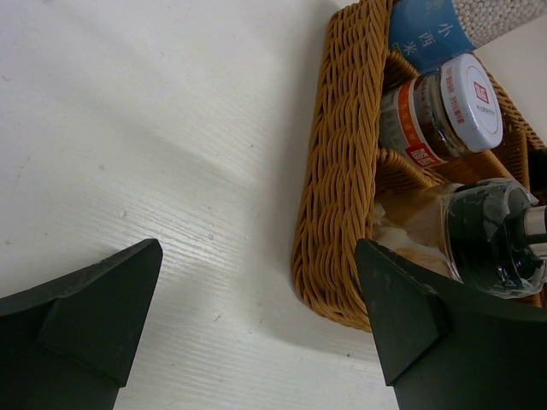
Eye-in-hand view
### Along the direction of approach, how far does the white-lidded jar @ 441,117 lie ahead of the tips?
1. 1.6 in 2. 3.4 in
2.

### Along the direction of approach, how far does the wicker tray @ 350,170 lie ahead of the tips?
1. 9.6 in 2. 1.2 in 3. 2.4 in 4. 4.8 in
3.

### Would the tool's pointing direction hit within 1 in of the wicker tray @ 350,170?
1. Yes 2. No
2.

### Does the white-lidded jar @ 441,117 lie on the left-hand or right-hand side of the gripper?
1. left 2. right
2.

